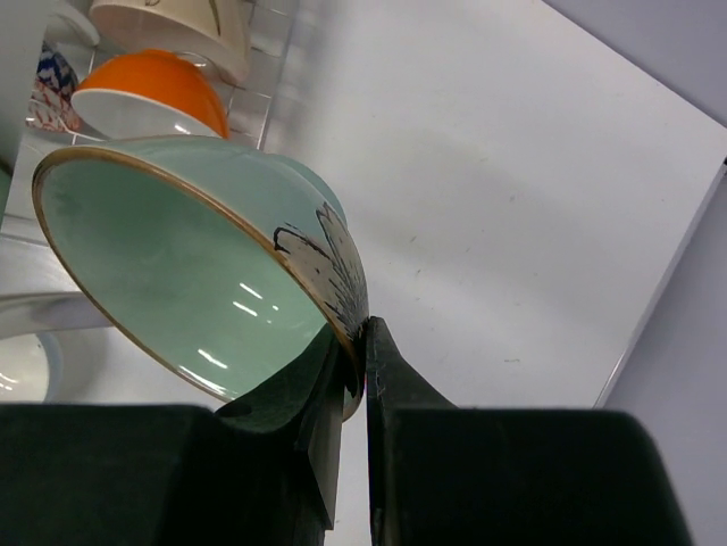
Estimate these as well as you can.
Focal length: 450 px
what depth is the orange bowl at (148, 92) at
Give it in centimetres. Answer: roughly 30.6cm
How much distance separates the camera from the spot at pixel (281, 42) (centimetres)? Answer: roughly 44.1cm
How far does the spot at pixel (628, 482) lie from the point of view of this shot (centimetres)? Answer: roughly 3.0cm
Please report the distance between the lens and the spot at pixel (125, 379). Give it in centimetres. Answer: roughly 45.5cm
